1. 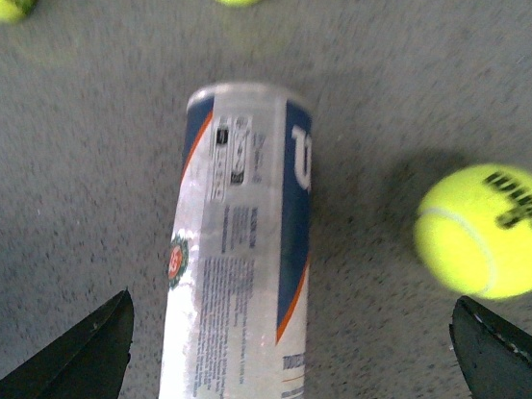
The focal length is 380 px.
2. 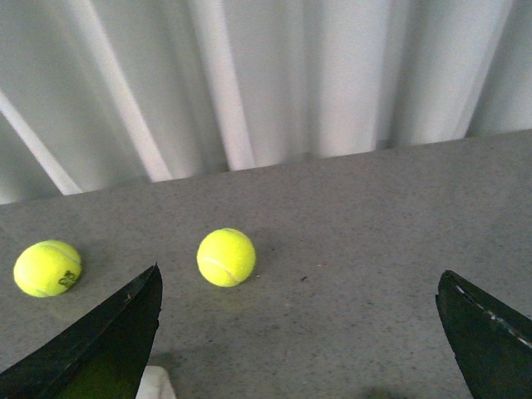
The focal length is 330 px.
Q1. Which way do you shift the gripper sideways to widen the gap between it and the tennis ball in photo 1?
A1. left

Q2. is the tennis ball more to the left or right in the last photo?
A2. left

